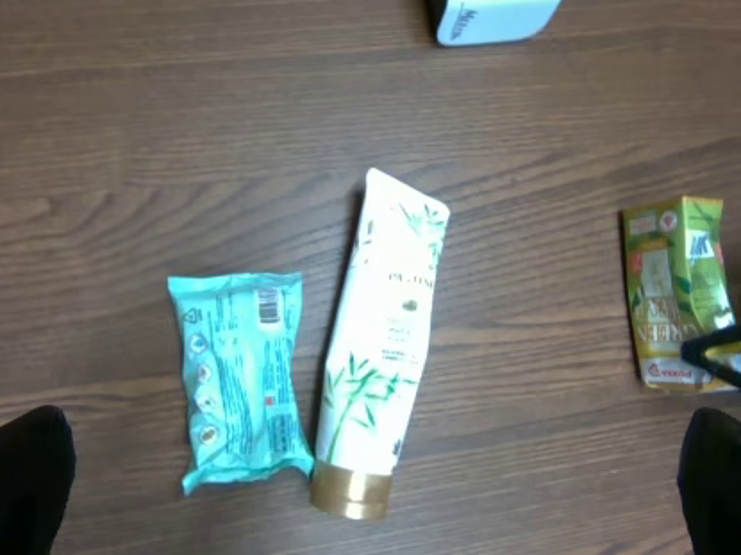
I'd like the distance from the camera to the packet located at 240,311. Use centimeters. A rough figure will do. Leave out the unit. 37
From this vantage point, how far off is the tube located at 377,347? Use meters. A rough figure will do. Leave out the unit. 0.36
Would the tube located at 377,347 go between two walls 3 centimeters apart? no
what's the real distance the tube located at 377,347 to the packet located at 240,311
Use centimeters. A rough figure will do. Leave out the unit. 9
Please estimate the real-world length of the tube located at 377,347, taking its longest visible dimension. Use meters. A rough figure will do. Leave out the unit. 0.20
